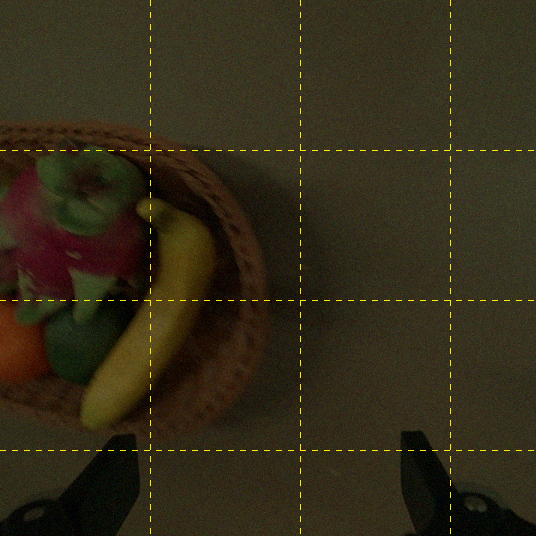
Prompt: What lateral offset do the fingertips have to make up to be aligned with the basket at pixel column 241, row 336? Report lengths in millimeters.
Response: left: 28

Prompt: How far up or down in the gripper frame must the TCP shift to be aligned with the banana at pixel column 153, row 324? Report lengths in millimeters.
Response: up: 6

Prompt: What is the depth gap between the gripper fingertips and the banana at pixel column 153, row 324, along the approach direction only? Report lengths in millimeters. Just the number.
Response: 169

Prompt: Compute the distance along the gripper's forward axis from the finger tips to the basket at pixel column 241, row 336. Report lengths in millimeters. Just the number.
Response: 151

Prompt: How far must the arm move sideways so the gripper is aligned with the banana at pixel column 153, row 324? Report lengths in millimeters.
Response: left: 95

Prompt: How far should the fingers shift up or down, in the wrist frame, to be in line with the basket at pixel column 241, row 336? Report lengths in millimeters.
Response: up: 2

